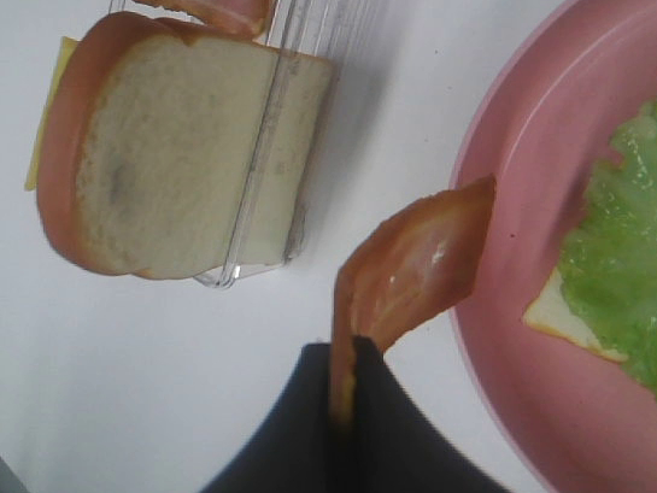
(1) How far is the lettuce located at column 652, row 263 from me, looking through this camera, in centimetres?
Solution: 19.3 cm
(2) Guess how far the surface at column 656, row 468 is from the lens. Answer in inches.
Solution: 8.3 in
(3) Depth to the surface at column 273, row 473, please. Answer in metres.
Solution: 0.075 m
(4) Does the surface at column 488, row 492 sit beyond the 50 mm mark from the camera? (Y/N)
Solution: Y
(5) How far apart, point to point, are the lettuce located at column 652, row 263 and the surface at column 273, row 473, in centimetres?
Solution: 16.2 cm
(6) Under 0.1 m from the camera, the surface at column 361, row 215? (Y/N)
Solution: N
